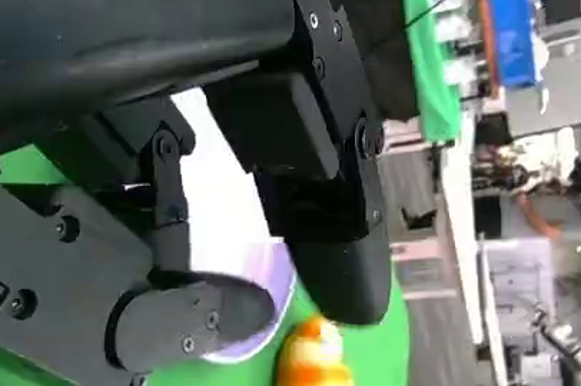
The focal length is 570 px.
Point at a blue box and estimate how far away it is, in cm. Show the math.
Location: (508, 25)
Endpoints: (490, 26), (533, 21)
Apparent span = √((533 - 490)² + (26 - 21)²) = 43 px
Actual span ≈ 8.2 cm
Distance = focal length · actual span / apparent span = 570 · 8.2 / 43 = 108.7 cm
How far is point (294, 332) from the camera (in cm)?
40.1
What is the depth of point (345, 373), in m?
0.38
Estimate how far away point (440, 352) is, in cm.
385.4
